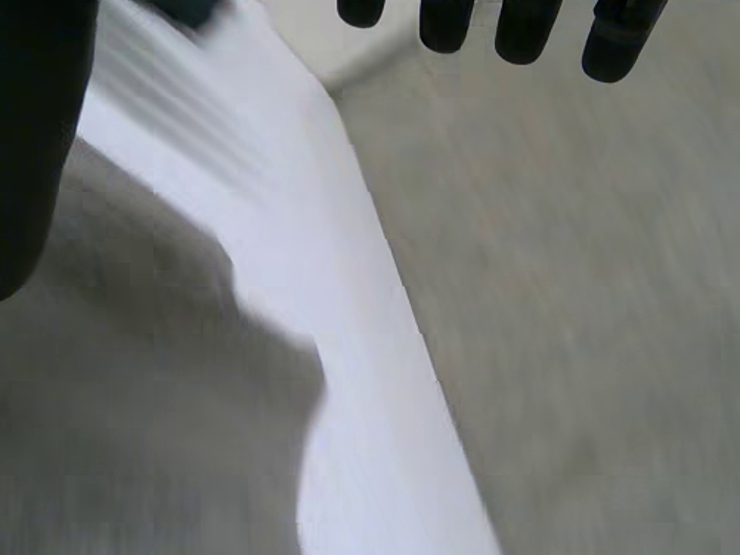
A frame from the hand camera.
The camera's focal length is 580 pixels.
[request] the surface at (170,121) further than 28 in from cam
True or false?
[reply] false
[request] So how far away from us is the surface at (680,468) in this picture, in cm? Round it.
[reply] 52 cm
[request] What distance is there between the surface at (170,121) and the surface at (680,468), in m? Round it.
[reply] 0.50 m
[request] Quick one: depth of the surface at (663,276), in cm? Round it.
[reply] 58 cm
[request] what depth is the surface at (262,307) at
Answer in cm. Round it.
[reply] 36 cm
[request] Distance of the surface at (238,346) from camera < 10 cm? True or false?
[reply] false
